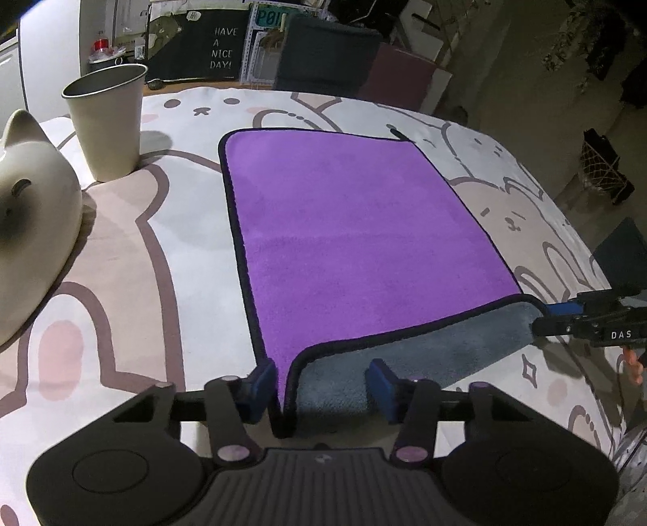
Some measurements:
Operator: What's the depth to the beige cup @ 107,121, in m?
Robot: I'd say 0.173 m.
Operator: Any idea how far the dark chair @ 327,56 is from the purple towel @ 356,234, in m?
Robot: 0.985 m or so.
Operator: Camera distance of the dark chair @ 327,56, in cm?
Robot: Estimated at 83.3 cm.
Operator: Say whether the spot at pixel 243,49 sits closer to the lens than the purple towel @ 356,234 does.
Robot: nope
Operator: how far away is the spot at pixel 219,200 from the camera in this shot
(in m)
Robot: The depth is 0.247 m.
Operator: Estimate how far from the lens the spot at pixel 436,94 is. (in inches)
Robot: Looks like 76.1 in.
